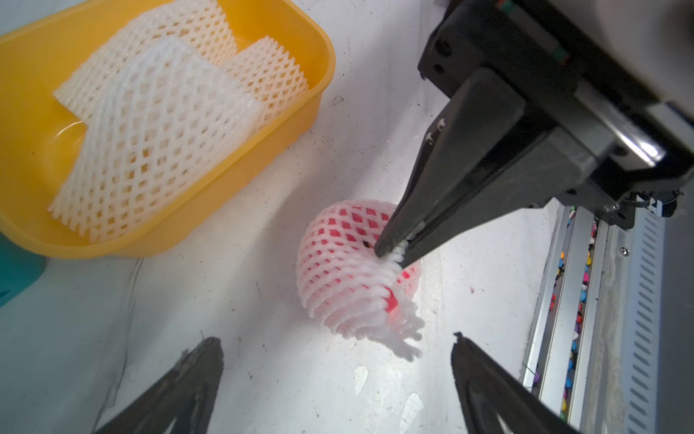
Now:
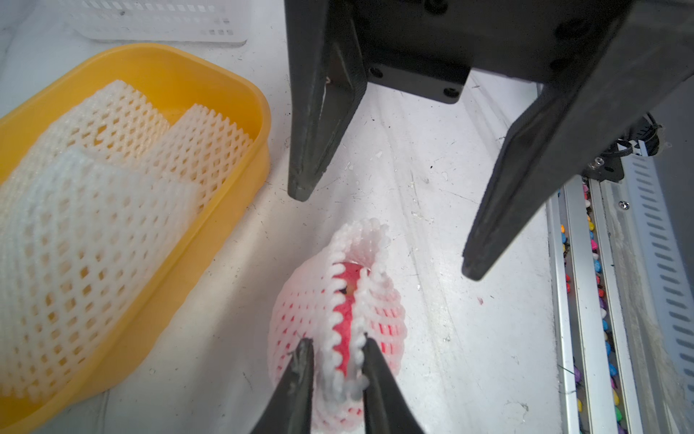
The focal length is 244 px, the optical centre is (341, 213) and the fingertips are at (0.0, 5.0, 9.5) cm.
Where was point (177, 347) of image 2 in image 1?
[205, 244]
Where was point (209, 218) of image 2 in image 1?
[263, 140]
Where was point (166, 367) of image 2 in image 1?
[193, 257]
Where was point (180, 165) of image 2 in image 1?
[245, 86]
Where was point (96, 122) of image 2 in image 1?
[181, 24]
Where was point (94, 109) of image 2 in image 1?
[181, 12]
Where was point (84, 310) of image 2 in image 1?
[154, 177]
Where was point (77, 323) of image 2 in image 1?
[146, 187]
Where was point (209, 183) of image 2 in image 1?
[265, 111]
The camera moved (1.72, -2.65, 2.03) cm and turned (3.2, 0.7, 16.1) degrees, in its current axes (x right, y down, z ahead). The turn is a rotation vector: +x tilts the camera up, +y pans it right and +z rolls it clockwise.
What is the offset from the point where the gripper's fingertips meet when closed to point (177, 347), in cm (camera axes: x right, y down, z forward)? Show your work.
In image 1: (205, 244)
Lens distortion: small, but non-square pixels can throw off triangulation
Depth by eye ~ 17.9 cm
Right of the camera ~ -12.1 cm
Down from the camera ~ 9.2 cm
From the fingertips = (right, down, depth) - fingertips = (-12.1, 9.2, 17.9) - (0.0, 5.0, 9.5) = (-12.1, 4.2, 8.4) cm
Would the fingertips close on that exact spot? no
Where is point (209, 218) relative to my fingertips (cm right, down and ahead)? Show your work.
In image 1: (263, 140)
Lens distortion: small, but non-square pixels can throw off triangulation
Depth by eye ~ 15.4 cm
Right of the camera = (x - centre x) * depth / focal length = (209 - 341) * 15.4 / 244 = -8.3 cm
Down from the camera = (y - centre y) * depth / focal length = (218 - 213) * 15.4 / 244 = 0.3 cm
From the fingertips = (right, down, depth) - fingertips = (-8.3, 0.3, 15.4) - (0.0, 5.0, 9.5) = (-8.3, -4.7, 5.9) cm
Would the fingertips close on that exact spot? no
